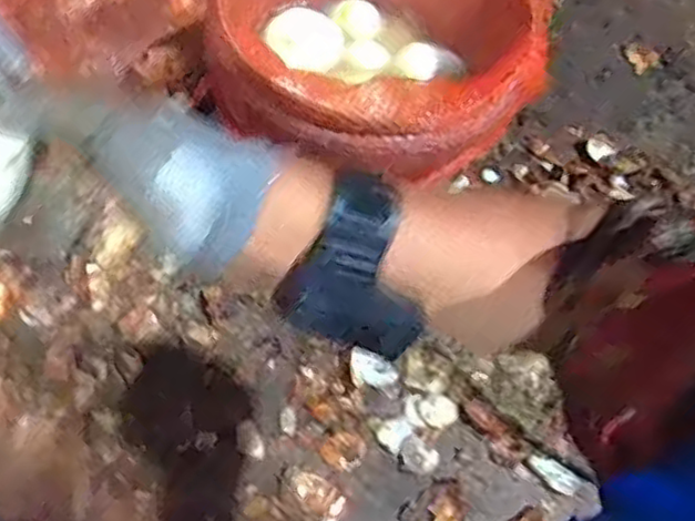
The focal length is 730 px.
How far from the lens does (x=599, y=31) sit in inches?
46.23

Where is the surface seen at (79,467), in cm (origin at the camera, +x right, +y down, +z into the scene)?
(-30.1, 23.0, 78.0)

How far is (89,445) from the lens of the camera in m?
0.794

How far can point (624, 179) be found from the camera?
3.434 ft

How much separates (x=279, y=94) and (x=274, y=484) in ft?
1.441

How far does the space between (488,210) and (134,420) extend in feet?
1.856

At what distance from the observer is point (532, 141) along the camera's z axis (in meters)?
1.086

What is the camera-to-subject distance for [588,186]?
1.039 m

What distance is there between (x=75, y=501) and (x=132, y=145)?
575 millimetres

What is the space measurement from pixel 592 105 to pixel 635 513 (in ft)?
3.279

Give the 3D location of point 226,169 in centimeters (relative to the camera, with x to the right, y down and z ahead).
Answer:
(-5.9, -4.3, 33.9)

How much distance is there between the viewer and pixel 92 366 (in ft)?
2.748

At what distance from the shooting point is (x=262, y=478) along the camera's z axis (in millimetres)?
823

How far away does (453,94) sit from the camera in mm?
661

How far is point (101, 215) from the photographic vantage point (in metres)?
0.334

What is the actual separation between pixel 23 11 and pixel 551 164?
2.441ft

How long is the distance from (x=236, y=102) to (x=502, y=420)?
47.8 cm

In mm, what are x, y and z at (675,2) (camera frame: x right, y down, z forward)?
(501, -409, 1248)
